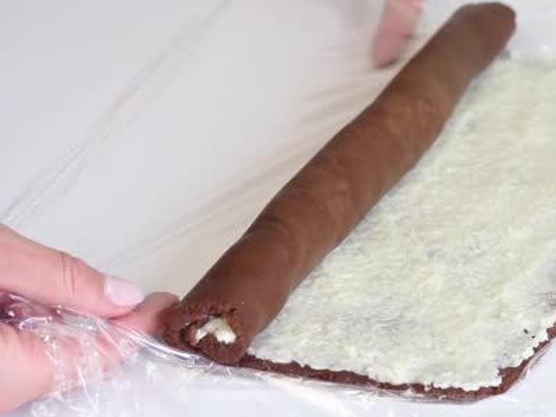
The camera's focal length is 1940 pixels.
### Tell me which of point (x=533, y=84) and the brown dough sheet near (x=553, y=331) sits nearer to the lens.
the brown dough sheet near (x=553, y=331)

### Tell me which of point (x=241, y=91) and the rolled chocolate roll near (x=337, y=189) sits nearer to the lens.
the rolled chocolate roll near (x=337, y=189)

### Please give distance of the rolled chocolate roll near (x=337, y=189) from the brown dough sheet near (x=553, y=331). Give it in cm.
13.0 cm

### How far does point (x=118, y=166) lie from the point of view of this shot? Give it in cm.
101.6 cm

